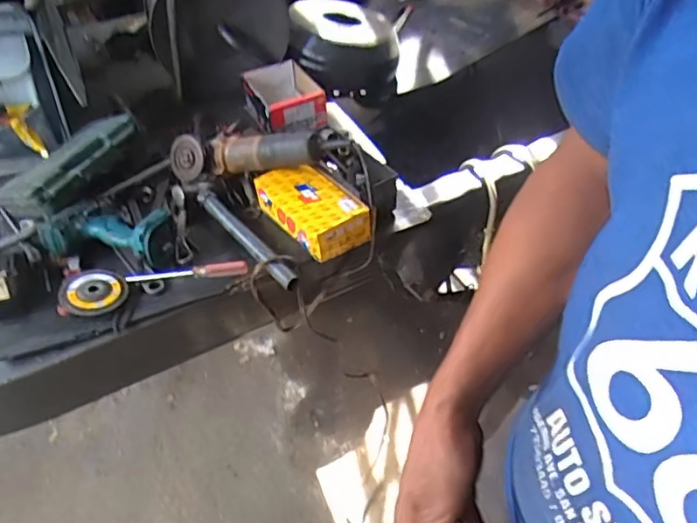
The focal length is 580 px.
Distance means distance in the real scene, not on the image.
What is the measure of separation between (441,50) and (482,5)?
201 mm

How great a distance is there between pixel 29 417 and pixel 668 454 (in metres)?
0.877

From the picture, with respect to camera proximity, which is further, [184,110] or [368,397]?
[368,397]

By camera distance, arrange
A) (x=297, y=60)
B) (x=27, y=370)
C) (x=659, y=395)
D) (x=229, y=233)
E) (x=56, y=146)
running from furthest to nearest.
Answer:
(x=297, y=60) → (x=56, y=146) → (x=229, y=233) → (x=27, y=370) → (x=659, y=395)

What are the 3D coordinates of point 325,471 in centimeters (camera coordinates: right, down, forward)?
(-5.3, 48.7, 134.3)

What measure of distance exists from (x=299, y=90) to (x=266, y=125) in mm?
129

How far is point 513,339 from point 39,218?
814 mm

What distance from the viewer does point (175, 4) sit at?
108.4 cm

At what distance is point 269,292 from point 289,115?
347mm

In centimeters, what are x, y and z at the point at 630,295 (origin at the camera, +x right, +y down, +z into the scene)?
(13.1, 1.6, 27.4)

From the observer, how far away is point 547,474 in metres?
0.364

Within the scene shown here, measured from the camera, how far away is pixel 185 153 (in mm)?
990

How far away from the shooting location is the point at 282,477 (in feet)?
4.438

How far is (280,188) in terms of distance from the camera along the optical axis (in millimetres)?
945

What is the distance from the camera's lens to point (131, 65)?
135.8 cm

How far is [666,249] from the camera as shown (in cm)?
24.7

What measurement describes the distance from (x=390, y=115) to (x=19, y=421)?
0.980 metres

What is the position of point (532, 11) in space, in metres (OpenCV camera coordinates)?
(0.431, -0.587, 1.375)

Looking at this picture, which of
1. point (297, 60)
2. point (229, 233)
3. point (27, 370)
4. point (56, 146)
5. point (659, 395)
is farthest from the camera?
point (297, 60)

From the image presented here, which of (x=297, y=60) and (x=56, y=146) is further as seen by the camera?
(x=297, y=60)

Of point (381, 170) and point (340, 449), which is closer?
point (381, 170)

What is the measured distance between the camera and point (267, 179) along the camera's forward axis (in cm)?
95.9

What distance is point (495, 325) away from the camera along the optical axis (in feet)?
1.493
